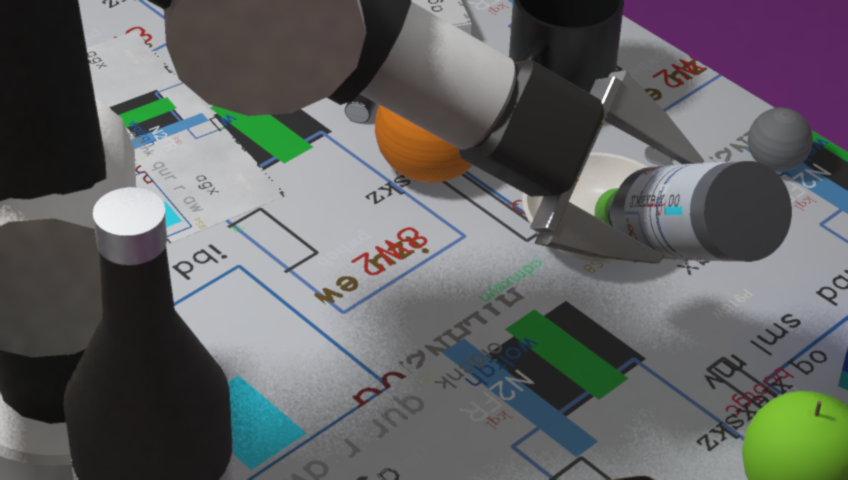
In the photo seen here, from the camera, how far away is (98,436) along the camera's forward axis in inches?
34.82

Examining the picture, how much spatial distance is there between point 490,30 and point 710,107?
172 mm

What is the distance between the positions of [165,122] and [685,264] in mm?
366

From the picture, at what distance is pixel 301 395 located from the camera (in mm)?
1166

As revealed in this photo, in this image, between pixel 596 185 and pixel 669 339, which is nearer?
pixel 669 339

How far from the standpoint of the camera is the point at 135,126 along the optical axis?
1.343 m

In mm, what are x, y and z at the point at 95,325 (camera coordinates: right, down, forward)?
(-171, 44, 1029)

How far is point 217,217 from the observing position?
1.278 metres

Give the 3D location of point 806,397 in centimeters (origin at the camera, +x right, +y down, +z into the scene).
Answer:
(21.1, 8.7, 109.0)

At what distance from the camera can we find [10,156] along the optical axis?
38.01 inches

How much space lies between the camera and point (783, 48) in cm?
279.4

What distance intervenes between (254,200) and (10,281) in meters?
0.311

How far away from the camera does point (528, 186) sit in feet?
3.498

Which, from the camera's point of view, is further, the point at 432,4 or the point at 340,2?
the point at 432,4

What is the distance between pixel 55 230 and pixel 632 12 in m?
1.954

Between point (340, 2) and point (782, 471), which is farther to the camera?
point (782, 471)

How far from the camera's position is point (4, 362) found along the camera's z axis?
3.544 ft

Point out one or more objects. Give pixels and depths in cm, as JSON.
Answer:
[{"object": "bottle", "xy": [702, 210], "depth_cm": 102.6}]
